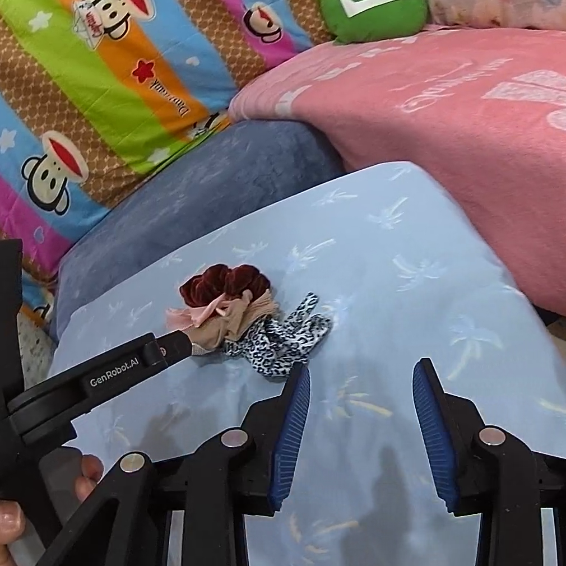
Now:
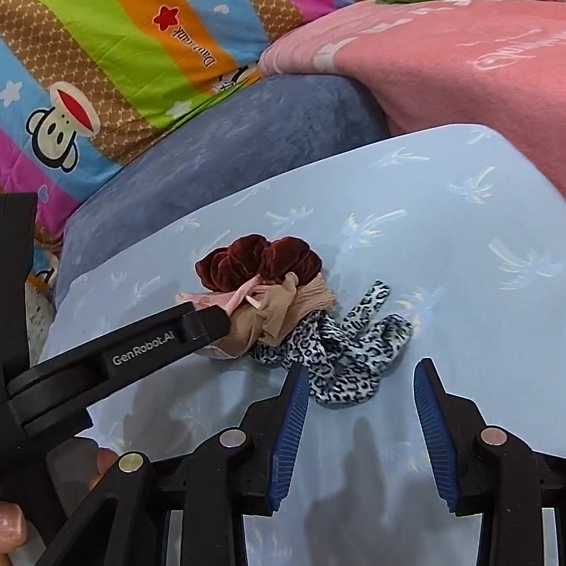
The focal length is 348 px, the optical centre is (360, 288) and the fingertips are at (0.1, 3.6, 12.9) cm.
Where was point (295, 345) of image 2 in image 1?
[249, 339]
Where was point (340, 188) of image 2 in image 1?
[289, 225]
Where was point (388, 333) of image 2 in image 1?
[313, 327]
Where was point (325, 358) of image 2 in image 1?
[269, 346]
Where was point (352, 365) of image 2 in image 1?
[288, 351]
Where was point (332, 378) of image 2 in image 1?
[274, 359]
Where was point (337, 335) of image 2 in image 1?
[278, 331]
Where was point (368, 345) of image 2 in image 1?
[299, 336]
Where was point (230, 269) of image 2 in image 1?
[204, 289]
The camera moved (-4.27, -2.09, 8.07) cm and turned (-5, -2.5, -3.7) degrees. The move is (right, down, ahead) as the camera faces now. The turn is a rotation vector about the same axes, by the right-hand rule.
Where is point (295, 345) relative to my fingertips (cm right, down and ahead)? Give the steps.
In image 1: (249, 339)
Lens distortion: small
Corrected for the turn = (249, 339) rotated by (5, 2.5, 3.7) degrees = (264, 301)
Disparity in y = 301 - 345 = -44 px
Pixels from centre = 301 - 288 = 13 px
Depth = (focal length * move down - pixels from centre * move ahead) / disparity = (348 * (-2.09) - 13 * 8.07) / (-44) = (-727.32 - 104.91) / (-44) = -832.23 / (-44) = 18.9 cm
Right of the camera = (x - centre x) * depth / focal length = (295 - 360) * 18.9 / 348 = -3.5 cm
Down from the camera = (y - centre y) * depth / focal length = (345 - 288) * 18.9 / 348 = 3.1 cm
From the fingertips = (right, down, depth) - fingertips = (-3.5, 3.1, 18.9) - (0.1, 3.6, 12.9) = (-3.6, -0.5, 6.0) cm
Between the fingers? no
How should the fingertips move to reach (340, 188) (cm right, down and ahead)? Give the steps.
In image 1: (289, 225)
Lens distortion: too large to triangulate
Estimated depth ~ 31.7 cm
Right of the camera ~ -1.9 cm
Down from the camera ~ -9.5 cm
From the fingertips = (right, down, depth) - fingertips = (-1.9, -9.5, 31.7) - (0.1, 3.6, 12.9) = (-2.0, -13.1, 18.8) cm
Between the fingers? no
